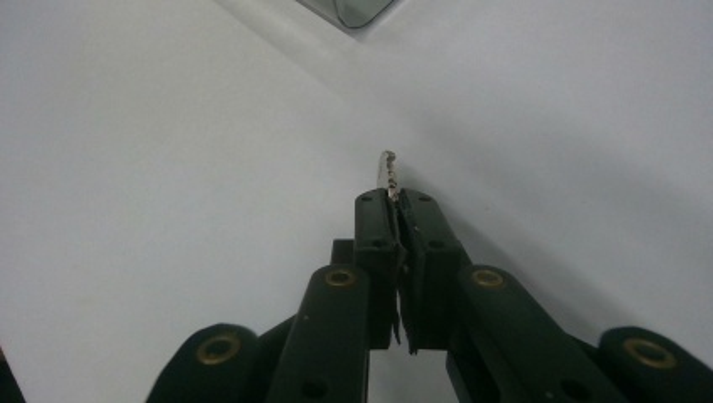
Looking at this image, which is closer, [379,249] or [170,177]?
[379,249]

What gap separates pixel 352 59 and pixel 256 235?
86 millimetres

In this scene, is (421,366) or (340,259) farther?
(421,366)

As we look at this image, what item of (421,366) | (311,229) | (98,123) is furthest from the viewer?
(98,123)

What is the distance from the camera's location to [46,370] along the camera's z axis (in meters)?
0.137

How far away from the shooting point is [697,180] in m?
0.120

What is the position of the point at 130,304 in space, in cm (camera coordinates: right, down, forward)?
(-8.7, 4.0, 14.0)

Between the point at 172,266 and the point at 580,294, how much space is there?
14.6cm

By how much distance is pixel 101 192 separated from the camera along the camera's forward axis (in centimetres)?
16.0

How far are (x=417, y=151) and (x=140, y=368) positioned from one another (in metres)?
0.130

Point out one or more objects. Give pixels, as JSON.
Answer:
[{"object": "box", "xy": [353, 9]}]

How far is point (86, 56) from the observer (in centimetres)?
18.9

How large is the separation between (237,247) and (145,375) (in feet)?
0.181

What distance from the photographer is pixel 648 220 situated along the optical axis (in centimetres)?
11.9

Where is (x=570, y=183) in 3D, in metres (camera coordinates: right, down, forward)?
(0.075, -0.006, 0.127)

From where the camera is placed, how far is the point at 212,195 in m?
0.150

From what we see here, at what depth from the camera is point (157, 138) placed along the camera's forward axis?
164mm

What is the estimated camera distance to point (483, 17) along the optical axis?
0.155 m
